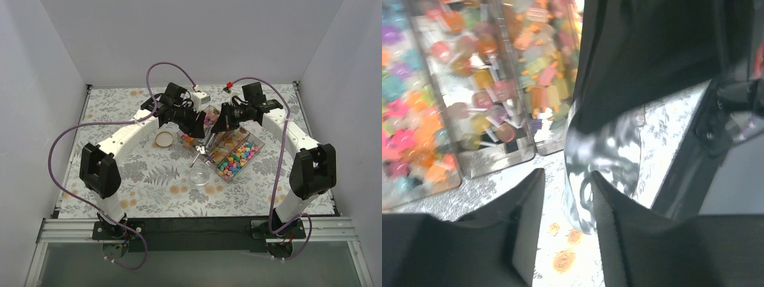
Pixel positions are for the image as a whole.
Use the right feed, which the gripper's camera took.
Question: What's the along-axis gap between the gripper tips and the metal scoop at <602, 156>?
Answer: ~0.010 metres

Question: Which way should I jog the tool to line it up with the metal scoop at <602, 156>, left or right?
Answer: right

